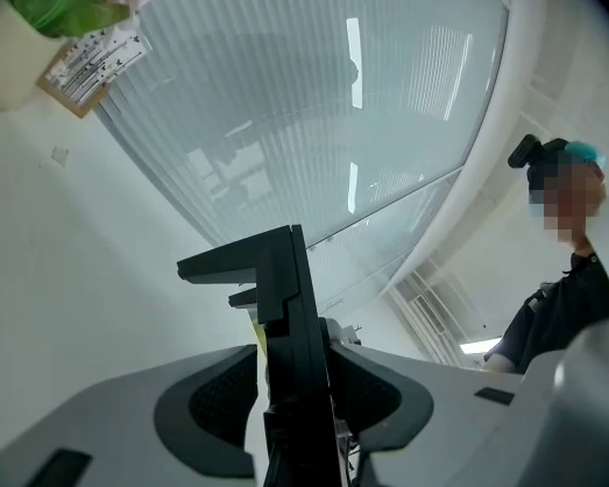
(1) Range to pixel x=431, y=166?
Solution: I'd say 31.8 inches.
(2) Which is nearer to the camera, would you say: pixel x=438, y=296 or pixel x=324, y=125?
Solution: Should be pixel x=324, y=125.
(3) Please report the distance between the lens and pixel x=210, y=104.
Solution: Somewhere near 10.5 inches.
(4) In this picture, how far from the camera is pixel x=392, y=284?
Solution: Roughly 130.7 inches from the viewpoint.
(5) Which is the far one, pixel x=411, y=155 or pixel x=437, y=184?
Solution: Pixel x=437, y=184, it's more distant.
(6) What is the Euclidean distance between pixel x=438, y=296 and pixel x=324, y=125?
Solution: 152.3 inches or so.
